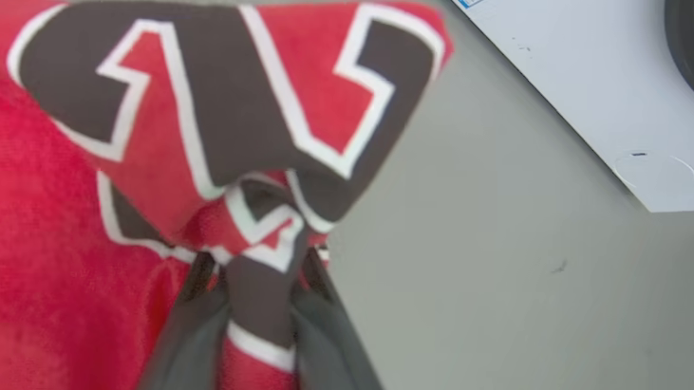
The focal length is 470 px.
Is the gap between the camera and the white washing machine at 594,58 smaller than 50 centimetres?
nope

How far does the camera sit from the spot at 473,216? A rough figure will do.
85 centimetres

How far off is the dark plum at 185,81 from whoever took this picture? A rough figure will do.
no dark plum in view

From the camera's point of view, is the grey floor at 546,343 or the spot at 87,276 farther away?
the grey floor at 546,343

